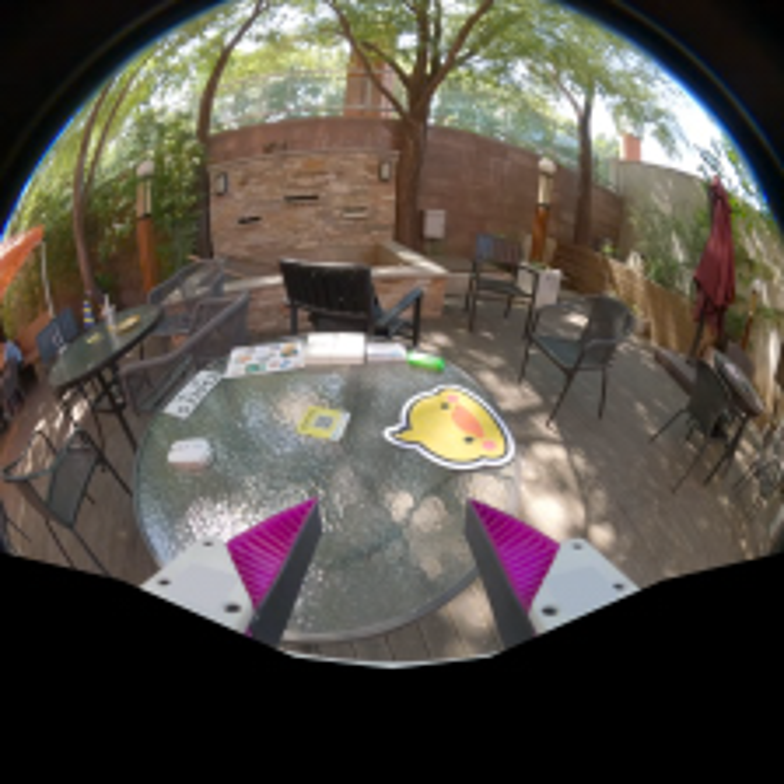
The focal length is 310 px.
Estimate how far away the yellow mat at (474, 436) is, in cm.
62.8
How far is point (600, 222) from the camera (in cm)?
460.1
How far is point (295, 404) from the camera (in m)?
0.624
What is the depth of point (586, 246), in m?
4.454
